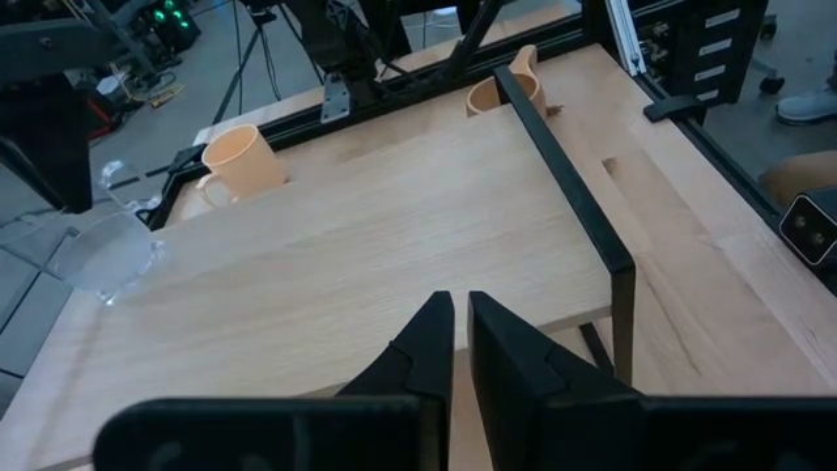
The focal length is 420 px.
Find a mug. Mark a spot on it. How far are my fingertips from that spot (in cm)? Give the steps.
Where the fingertips would meet: pixel (461, 313), depth ~ 11.0 cm
Mug: pixel (239, 158), depth ~ 55.3 cm
Ahead = object depth - fingertip depth = 55.3 - 11.0 = 44.3 cm
Right of the fingertips ~ -24.9 cm
Down from the fingertips ~ -12.5 cm
Total distance = sqrt(ahead**2 + right**2 + down**2) = sqrt(44.3**2 + (-24.9)**2 + (-12.5)**2) = 52.3 cm
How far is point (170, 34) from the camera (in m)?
4.106
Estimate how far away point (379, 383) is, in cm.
6.1
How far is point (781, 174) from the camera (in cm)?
41.8
